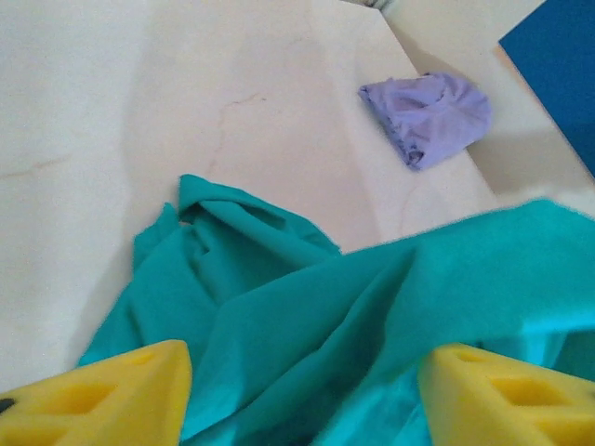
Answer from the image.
Q1. Nearer to camera: the pale lavender crumpled garment at <428, 116>, or the surface at <143, 86>? Tell me briefly.
A1. the surface at <143, 86>

Q2. What's the range from the camera to the surface at <434, 273>? No need to be exact. Tell me briefly.
A2. About 106 mm from the camera.

Q3. Which of the surface at <25, 17> or the surface at <488, 144> is the shorter distance from the camera? Tell me briefly.
A3. The surface at <25, 17> is nearer the lens.

Q4. At what distance from the camera does the surface at <87, 76> appear? No need to be exact. Tell me briefly.
A4. Estimated at 334 mm.

